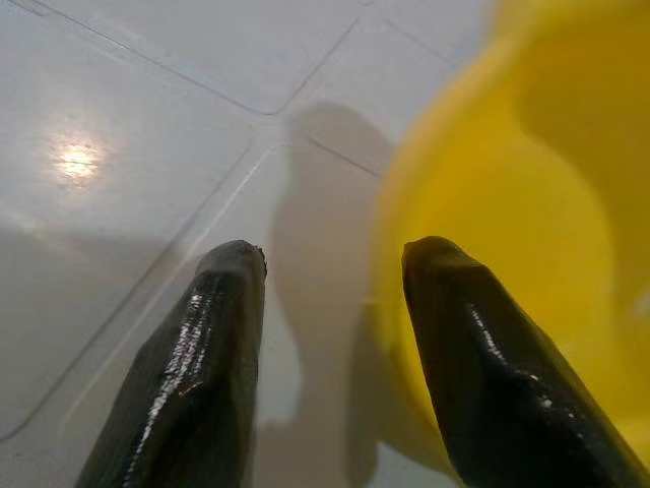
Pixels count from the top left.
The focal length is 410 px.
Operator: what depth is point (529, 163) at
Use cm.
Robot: It's 14 cm away.
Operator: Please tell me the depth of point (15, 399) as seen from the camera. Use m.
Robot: Depth: 0.08 m.
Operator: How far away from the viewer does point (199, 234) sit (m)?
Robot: Estimated at 0.10 m.
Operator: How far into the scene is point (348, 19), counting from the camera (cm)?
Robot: Its depth is about 16 cm.
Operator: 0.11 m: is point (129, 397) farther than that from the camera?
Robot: No
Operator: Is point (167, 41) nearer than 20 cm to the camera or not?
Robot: Yes
